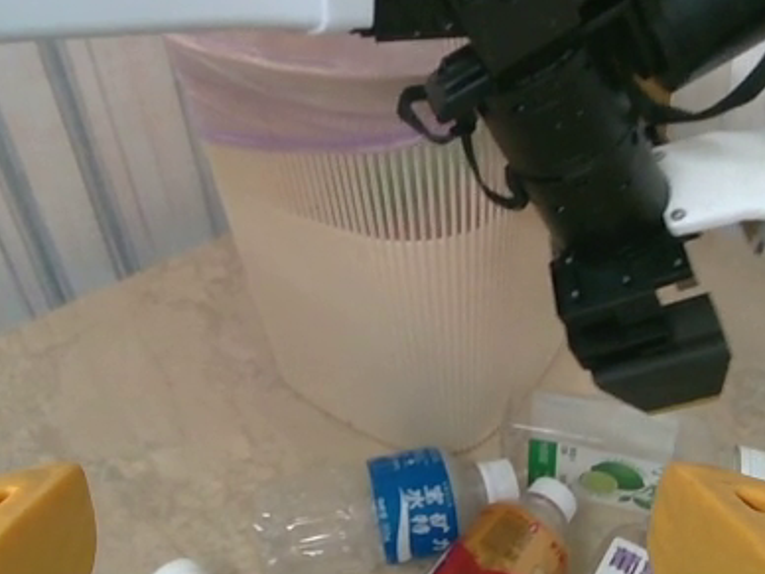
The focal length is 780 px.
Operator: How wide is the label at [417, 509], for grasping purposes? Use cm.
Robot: It's about 4.6 cm across.
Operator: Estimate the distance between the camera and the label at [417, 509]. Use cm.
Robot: It's 45.1 cm away.
